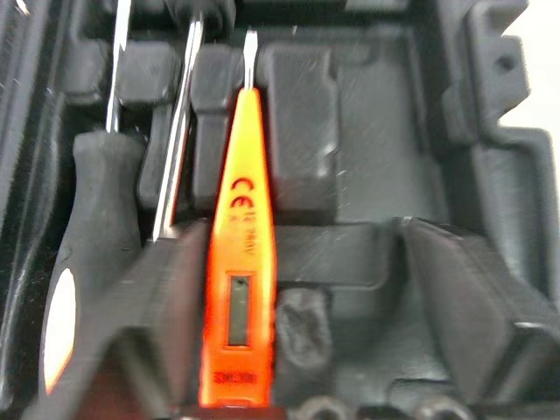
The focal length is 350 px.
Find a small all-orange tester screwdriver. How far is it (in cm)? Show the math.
Location: (239, 254)
Edges: (214, 219), (273, 222)
Span in the image = √((273 − 214)² + (222 − 219)²) = 59 px
Actual span ≈ 1.5 cm
Distance from the camera = focal length × actual span ÷ span in the image = 350 × 1.5 ÷ 59 = 8.9 cm
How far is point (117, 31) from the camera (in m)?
0.109
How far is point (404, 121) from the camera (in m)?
0.114
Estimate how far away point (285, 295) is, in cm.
8.7
